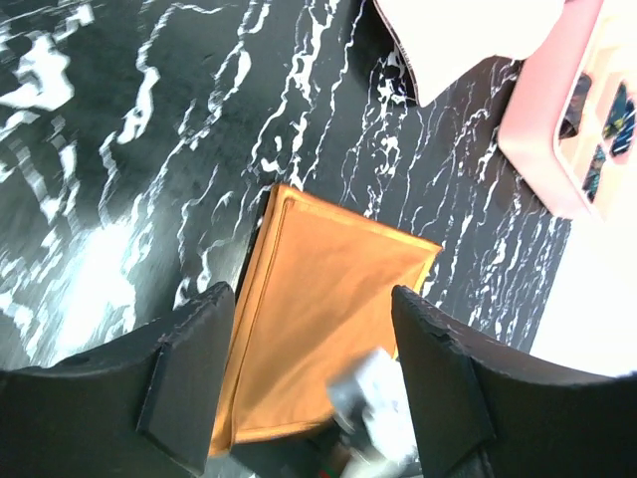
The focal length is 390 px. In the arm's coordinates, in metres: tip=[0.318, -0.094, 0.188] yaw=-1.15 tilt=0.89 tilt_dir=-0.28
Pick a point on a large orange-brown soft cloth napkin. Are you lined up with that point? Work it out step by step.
Large orange-brown soft cloth napkin: at (325, 266)
Going straight down, the gripper lands at: (166, 224)
Error right in the picture ~ 0.149 m
Error up in the picture ~ -0.057 m
Picture right, in the arm's axes = (cos(yaw), sin(yaw)) = (cos(-1.15), sin(-1.15)) = (0.408, -0.913)
Picture up, in the arm's axes = (-sin(yaw), cos(yaw)) = (0.913, 0.408)
Move = error right * picture right + error up * picture up = 0.149 * (0.408, -0.913) + (-0.057) * (0.913, 0.408) = (0.009, -0.159) m
Goal = tip + move = (0.318, -0.094) + (0.009, -0.159) = (0.327, -0.253) m
Distance to move = sqrt(0.009**2 + (-0.159)**2) = 0.159 m
Lined up (within 0.02 m)? 0.159 >= 0.02, so no
